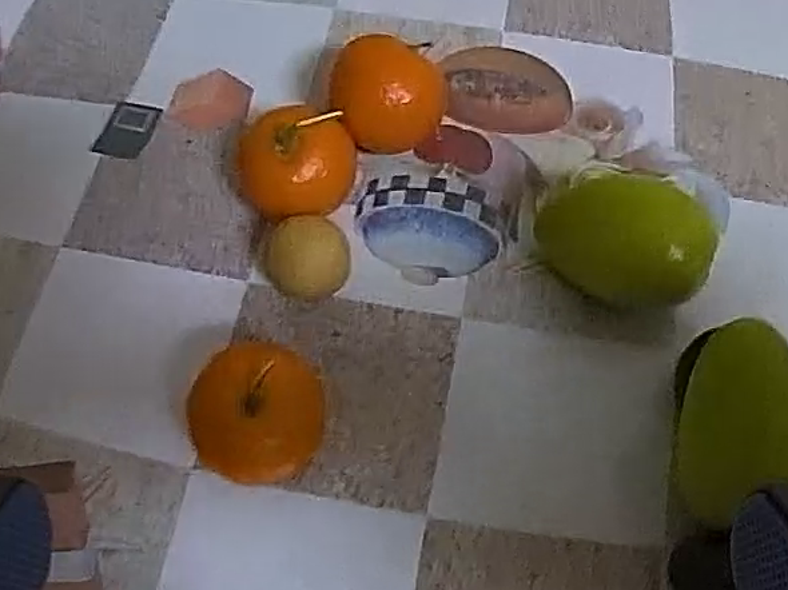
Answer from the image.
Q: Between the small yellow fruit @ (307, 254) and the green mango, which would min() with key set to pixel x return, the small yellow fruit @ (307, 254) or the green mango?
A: the small yellow fruit
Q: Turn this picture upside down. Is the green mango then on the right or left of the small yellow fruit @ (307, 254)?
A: left
